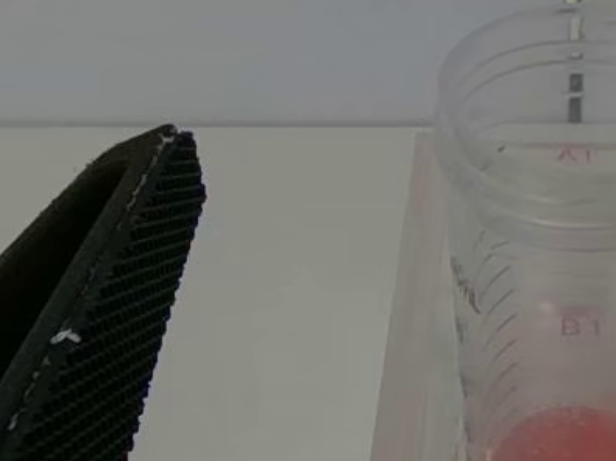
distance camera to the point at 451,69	11 inches
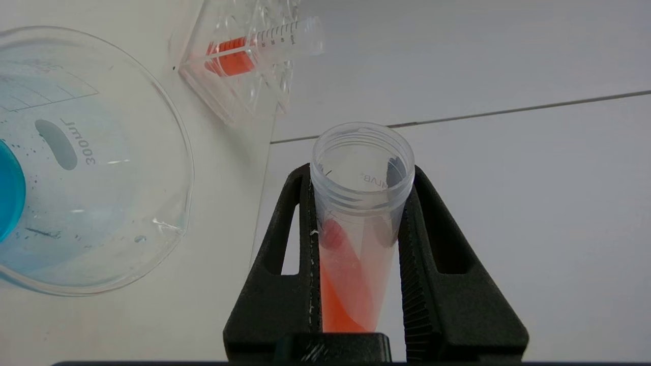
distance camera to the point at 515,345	3 inches
